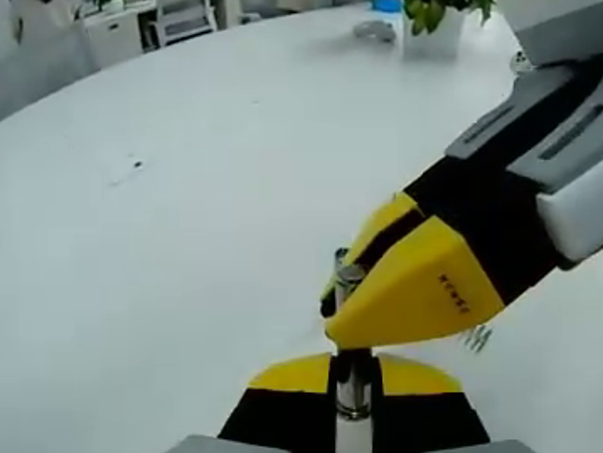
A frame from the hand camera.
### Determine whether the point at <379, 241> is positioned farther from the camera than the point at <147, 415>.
No

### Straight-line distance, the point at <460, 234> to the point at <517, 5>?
3.7 inches

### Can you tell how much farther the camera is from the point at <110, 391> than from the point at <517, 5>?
4.7 inches

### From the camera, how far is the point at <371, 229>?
4.7 inches

